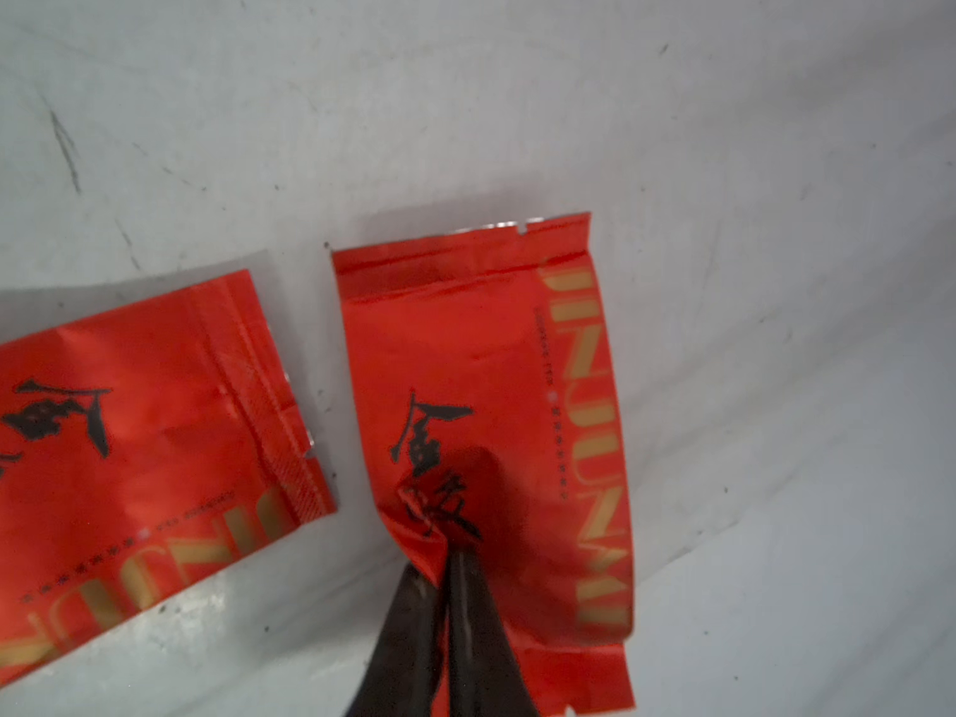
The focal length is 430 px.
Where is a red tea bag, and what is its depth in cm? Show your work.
Position in the image: (473, 313)
Opposite edges: (374, 495), (623, 458)
Apparent size = √((623 - 374)² + (495 - 458)²) = 252 px
Physical size ≈ 5.6 cm
Distance = focal length · physical size / apparent size = 430 · 5.6 / 252 = 9.6 cm
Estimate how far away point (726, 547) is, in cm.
12.4
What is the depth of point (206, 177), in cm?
8.6
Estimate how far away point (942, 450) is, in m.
0.142
